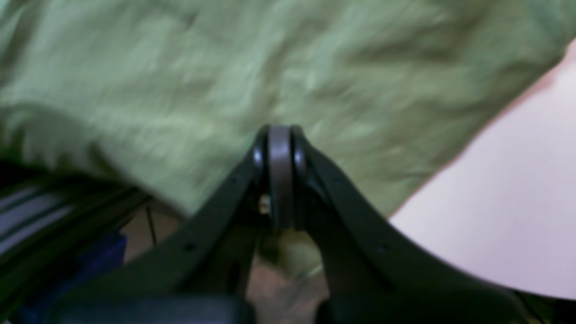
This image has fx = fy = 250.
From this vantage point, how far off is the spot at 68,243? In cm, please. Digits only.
23.6
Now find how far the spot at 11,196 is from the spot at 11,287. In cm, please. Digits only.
7.9
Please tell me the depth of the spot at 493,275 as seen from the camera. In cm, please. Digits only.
13.0
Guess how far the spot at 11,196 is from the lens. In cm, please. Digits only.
21.5
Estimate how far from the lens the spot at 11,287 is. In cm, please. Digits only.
18.7
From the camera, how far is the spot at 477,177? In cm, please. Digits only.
11.6
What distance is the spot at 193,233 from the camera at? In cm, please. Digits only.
6.2
